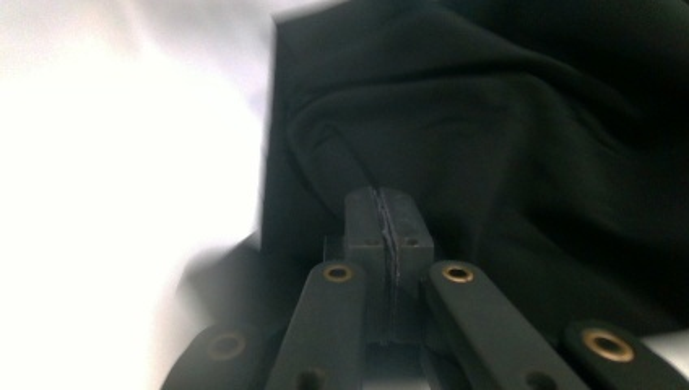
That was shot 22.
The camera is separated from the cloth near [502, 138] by 12.6 centimetres.
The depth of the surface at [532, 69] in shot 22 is 13.0 centimetres.
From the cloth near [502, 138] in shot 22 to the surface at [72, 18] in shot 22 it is 21.0 centimetres.
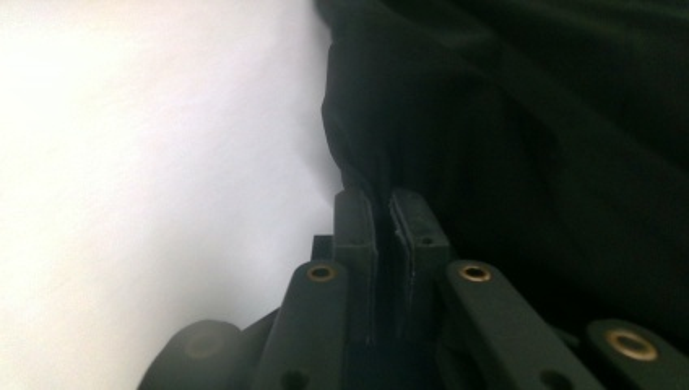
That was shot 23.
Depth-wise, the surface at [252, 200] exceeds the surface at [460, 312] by 6.7 centimetres.
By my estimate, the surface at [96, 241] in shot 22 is 12.7 centimetres from the camera.
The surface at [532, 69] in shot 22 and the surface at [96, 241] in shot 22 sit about 17.1 centimetres from each other.
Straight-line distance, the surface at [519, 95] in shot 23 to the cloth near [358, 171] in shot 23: 9.3 centimetres.
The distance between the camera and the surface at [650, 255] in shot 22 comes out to 10.2 centimetres.
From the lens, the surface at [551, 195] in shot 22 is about 11.7 centimetres away.
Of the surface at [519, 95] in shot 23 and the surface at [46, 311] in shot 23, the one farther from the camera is the surface at [519, 95] in shot 23.
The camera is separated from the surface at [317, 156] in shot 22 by 12.7 centimetres.
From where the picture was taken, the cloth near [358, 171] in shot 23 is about 11.4 centimetres away.
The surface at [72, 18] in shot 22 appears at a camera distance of 17.5 centimetres.
